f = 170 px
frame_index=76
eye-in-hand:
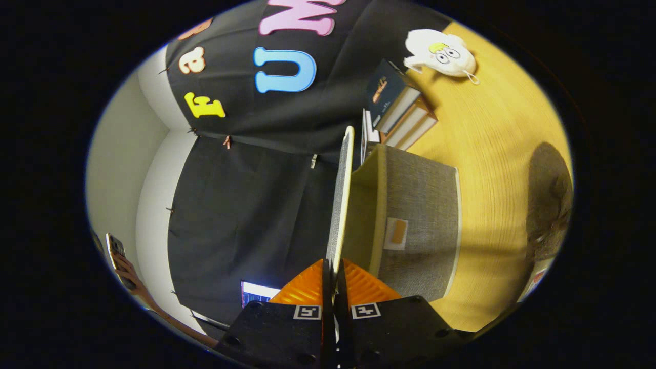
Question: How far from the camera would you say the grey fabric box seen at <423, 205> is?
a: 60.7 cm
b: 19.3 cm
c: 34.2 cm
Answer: b

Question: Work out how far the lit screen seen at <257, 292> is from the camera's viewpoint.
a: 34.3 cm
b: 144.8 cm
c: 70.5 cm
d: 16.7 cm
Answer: c

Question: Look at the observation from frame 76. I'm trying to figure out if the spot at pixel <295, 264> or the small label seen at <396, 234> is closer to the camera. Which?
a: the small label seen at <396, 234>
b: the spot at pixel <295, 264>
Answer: a

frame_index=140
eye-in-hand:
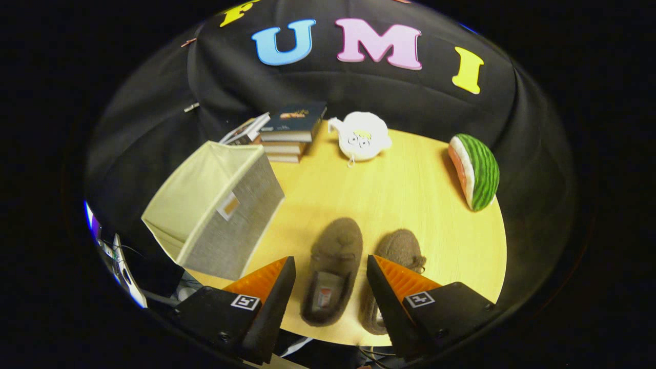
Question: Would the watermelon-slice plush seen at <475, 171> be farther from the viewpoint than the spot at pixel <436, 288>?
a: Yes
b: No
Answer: a

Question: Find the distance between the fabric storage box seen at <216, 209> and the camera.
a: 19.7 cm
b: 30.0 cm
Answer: a

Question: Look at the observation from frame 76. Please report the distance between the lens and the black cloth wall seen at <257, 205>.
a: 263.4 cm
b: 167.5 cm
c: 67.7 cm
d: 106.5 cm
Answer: d

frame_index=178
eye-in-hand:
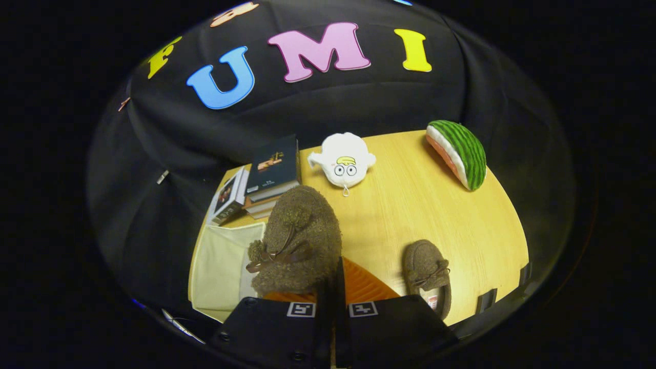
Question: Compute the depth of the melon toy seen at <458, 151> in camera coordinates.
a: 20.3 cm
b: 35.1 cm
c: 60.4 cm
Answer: b

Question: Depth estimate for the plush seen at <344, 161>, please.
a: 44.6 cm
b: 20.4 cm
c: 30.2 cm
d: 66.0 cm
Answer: a

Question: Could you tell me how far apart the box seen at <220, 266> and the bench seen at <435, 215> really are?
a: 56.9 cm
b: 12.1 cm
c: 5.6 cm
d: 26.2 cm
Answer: a

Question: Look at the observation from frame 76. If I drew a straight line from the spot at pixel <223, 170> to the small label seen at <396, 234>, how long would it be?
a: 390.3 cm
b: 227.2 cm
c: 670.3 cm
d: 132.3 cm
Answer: d

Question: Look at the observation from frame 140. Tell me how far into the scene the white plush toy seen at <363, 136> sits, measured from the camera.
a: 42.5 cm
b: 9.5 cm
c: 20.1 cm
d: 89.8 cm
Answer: a

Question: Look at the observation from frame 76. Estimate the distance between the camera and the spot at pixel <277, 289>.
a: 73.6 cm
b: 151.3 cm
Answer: a

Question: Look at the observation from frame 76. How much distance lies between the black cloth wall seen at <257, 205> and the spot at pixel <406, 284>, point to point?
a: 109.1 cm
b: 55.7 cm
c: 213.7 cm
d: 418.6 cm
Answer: a

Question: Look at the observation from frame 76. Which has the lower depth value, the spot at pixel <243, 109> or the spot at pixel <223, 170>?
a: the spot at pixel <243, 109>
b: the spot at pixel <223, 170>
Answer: a

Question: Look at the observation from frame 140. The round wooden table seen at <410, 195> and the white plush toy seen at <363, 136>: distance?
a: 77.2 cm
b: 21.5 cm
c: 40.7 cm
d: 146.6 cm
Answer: b

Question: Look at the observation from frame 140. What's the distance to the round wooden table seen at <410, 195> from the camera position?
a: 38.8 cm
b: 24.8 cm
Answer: a

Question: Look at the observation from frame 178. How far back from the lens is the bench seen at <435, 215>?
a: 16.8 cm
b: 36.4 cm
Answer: b

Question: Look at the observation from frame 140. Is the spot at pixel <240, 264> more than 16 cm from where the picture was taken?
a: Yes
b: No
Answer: a

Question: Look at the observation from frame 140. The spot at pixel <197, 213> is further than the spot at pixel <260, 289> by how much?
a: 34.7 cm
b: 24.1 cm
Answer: b

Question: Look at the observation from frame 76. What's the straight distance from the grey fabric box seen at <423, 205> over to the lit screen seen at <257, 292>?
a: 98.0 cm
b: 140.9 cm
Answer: a

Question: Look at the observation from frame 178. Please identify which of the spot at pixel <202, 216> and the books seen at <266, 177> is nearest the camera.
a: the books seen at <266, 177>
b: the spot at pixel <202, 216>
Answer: a

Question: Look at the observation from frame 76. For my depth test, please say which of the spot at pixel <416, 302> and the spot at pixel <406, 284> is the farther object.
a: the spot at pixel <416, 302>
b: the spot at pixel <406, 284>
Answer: b

